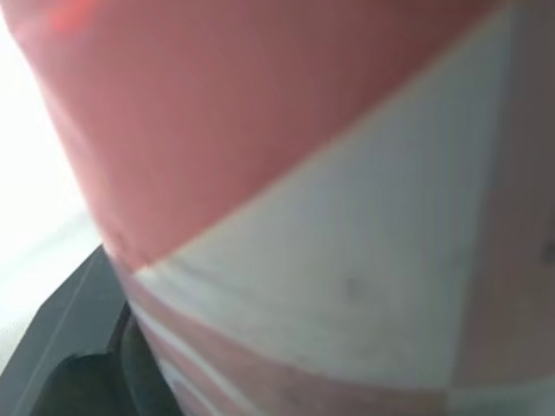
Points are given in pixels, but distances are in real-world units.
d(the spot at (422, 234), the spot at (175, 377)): 1.4 inches
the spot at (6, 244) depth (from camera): 5.3 inches
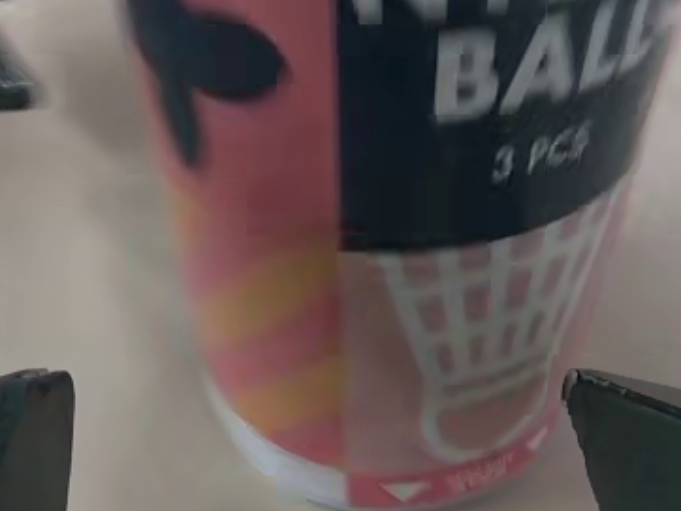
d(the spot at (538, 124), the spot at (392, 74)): 0.7 inches
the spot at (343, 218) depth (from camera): 3.2 inches
